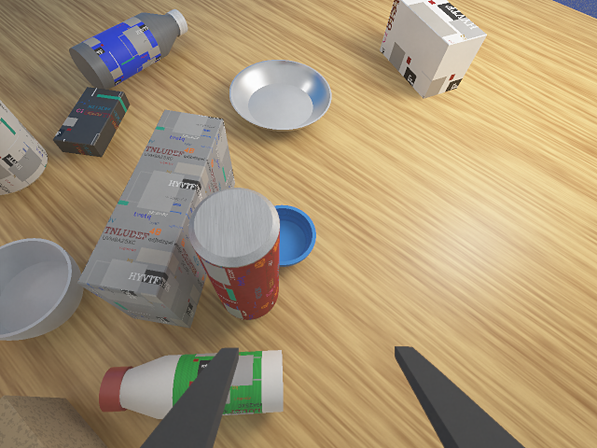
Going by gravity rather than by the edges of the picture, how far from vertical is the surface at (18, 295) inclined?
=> 90°.
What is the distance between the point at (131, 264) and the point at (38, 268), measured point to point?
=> 155 mm.
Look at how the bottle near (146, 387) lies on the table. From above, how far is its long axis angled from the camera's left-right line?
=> 3°.
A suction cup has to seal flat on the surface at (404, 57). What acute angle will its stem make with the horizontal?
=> 0°.
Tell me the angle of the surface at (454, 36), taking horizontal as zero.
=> 0°.
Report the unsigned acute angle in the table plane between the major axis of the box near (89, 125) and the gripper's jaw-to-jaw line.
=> 82°.
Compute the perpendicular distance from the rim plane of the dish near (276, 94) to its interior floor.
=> 20 mm.
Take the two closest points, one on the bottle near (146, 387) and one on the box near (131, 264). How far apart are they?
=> 24 mm.
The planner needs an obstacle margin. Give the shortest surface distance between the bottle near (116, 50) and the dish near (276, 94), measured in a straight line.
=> 105 mm.
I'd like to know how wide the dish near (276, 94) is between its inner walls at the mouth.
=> 122 mm.
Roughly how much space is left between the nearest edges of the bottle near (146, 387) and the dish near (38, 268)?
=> 63 mm.
